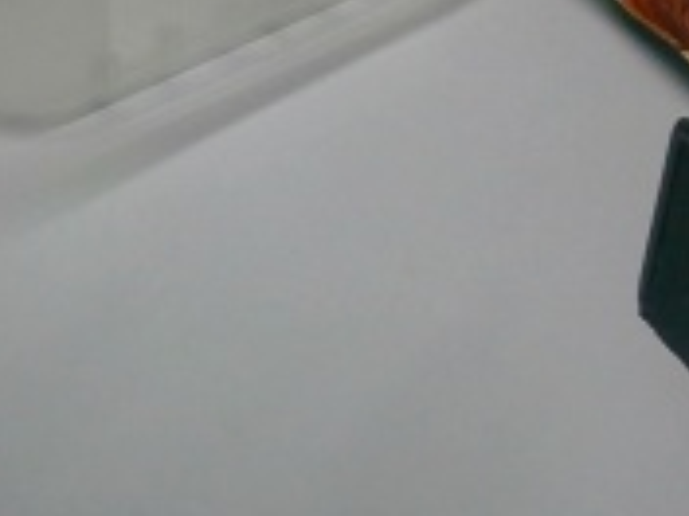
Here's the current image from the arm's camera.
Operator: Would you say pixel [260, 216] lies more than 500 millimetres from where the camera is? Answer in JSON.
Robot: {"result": false}
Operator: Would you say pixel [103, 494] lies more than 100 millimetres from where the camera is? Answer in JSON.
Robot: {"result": true}
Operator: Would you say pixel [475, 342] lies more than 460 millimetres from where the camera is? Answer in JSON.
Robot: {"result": false}
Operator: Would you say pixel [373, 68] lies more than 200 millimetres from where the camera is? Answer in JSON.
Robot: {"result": true}
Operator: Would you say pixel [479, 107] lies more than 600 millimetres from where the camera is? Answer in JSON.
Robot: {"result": false}
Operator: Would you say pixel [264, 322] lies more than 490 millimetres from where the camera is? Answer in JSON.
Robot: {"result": false}
